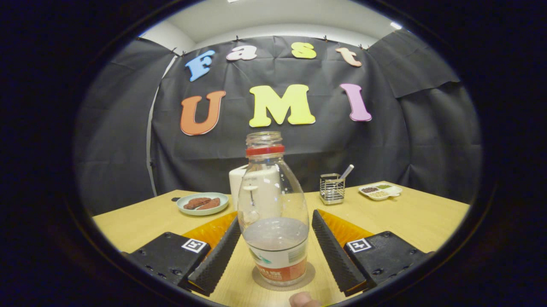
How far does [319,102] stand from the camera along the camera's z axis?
68.1cm

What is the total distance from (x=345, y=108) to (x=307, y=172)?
46.7 cm

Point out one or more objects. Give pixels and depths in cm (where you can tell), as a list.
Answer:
- small snack tray (381, 190): 44.1 cm
- wire holder (332, 188)
- round coaster (307, 275)
- white cup (237, 181): 31.6 cm
- bottle (273, 209)
- big wooden table (419, 217)

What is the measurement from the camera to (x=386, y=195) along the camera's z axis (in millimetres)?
383

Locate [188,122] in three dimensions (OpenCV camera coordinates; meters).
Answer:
(-0.528, -0.246, 0.690)

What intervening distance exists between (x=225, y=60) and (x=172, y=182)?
1.022 metres

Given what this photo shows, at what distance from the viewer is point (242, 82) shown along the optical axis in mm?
703

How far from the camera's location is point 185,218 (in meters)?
0.308

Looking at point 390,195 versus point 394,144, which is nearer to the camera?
point 390,195

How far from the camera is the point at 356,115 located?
67.1 cm

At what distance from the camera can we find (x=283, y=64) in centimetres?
70.6

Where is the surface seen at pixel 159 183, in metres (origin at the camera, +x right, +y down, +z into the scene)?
(-0.791, 0.196, 0.674)

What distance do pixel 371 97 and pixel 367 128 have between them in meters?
0.270

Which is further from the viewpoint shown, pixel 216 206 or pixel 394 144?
pixel 394 144

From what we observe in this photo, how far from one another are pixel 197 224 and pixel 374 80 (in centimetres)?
131.8

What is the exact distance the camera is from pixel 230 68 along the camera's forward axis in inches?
27.91

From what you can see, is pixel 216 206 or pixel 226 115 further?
pixel 226 115
